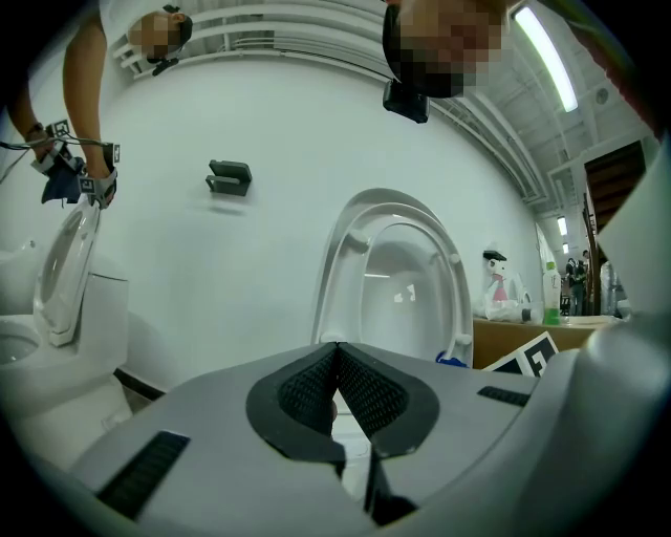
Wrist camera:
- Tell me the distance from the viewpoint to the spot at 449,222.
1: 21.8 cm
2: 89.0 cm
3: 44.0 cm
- 2
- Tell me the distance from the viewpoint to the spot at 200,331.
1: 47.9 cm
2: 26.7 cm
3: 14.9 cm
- 1
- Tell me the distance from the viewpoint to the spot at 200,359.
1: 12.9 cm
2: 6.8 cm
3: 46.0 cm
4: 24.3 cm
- 3
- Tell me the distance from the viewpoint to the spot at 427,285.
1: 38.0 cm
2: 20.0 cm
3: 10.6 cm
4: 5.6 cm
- 1
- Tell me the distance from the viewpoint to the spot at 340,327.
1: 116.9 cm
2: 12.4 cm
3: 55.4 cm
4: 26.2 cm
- 4
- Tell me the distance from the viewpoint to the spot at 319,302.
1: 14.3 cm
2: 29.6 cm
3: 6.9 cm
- 2
